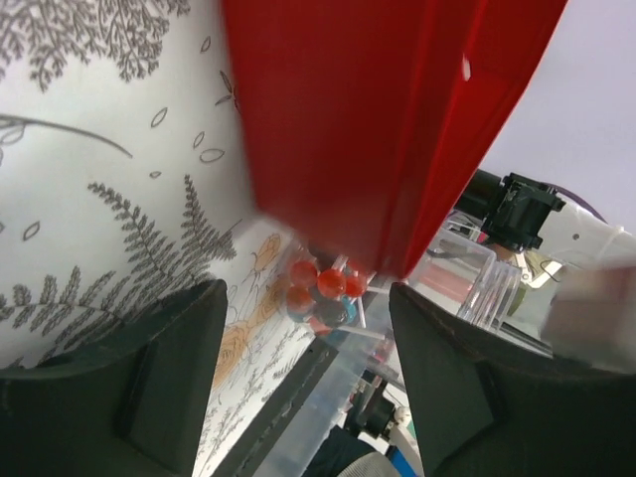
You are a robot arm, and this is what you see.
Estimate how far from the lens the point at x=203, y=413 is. 121 mm
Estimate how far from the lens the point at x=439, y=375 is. 93 mm
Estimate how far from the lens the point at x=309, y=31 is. 85 mm
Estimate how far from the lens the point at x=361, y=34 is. 79 mm
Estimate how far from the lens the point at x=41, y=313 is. 90 mm
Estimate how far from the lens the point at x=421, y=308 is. 112 mm
